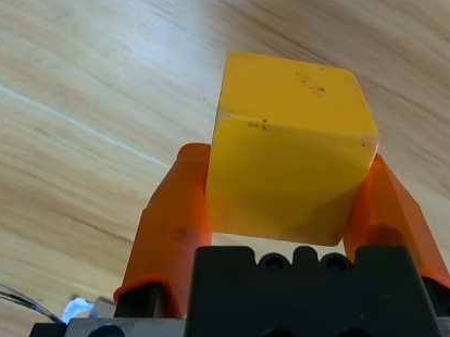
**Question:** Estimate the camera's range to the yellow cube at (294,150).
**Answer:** 10.8 cm.

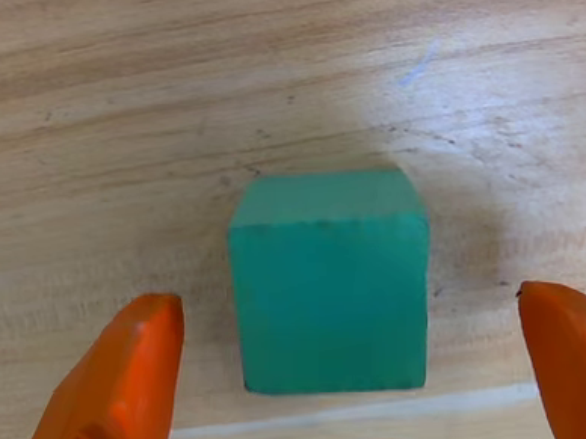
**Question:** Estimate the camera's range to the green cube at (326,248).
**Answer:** 11.9 cm.

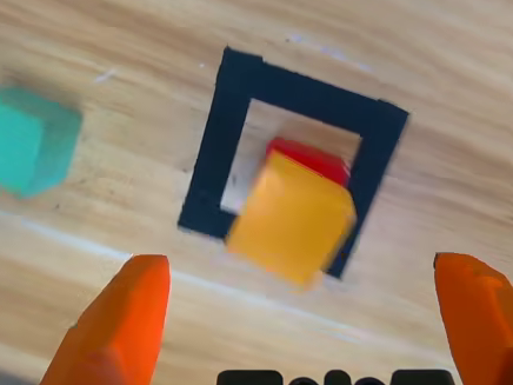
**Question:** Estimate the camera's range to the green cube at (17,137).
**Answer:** 21.7 cm.

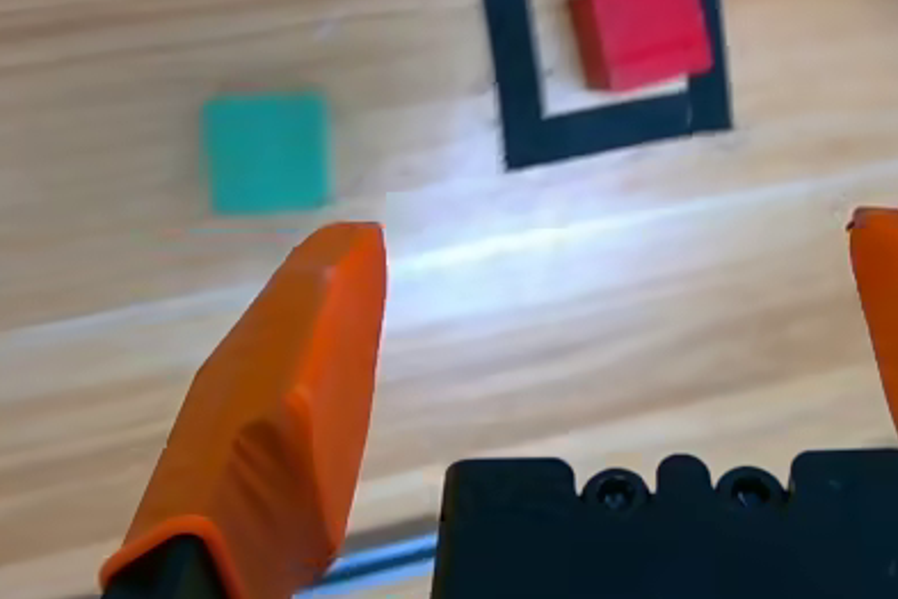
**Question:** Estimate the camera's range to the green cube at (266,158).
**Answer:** 30.9 cm.

